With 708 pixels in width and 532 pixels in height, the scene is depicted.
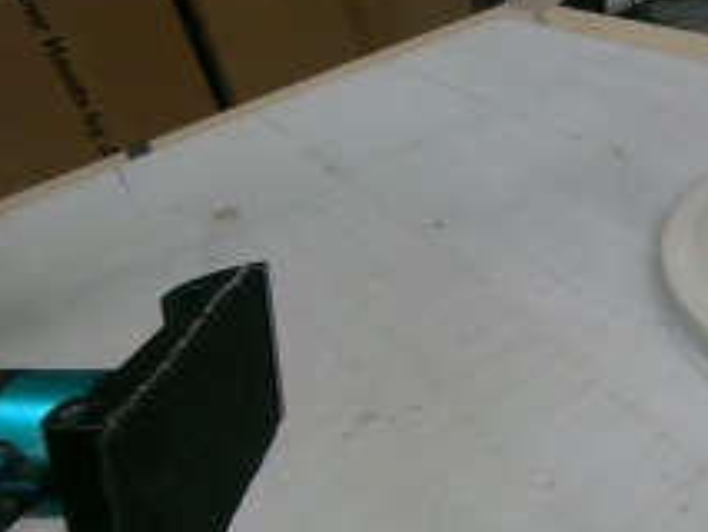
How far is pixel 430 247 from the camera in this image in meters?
0.386

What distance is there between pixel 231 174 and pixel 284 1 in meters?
1.223

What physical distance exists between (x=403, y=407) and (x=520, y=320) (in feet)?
0.215

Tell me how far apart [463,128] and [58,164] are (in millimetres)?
1292

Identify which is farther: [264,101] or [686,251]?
[264,101]

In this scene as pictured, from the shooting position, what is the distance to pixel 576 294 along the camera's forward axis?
12.37 inches

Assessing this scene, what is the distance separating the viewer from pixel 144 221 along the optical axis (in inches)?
20.52

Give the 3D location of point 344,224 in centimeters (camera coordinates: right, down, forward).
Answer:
(-0.4, -2.4, 43.5)

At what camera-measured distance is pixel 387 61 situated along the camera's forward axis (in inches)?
27.19

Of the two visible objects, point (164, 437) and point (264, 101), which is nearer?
point (164, 437)

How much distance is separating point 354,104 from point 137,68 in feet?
3.674

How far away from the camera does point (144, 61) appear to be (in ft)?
5.222

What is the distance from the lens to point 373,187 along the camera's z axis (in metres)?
0.463

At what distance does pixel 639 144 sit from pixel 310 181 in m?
0.217

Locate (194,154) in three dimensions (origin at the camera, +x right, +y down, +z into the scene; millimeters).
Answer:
(-122, -88, 607)

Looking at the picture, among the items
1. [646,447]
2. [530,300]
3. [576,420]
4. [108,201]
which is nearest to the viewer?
[646,447]

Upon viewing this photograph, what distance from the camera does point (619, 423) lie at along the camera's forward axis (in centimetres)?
24.7

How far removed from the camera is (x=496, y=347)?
30.3 cm

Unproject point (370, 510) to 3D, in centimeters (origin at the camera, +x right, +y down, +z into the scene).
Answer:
(0.7, 8.5, 25.4)

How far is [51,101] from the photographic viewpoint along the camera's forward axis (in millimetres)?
1559

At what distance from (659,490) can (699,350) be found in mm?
68

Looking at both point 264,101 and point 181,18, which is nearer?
point 264,101

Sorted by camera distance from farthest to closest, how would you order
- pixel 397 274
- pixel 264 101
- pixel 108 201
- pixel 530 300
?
pixel 264 101, pixel 108 201, pixel 397 274, pixel 530 300
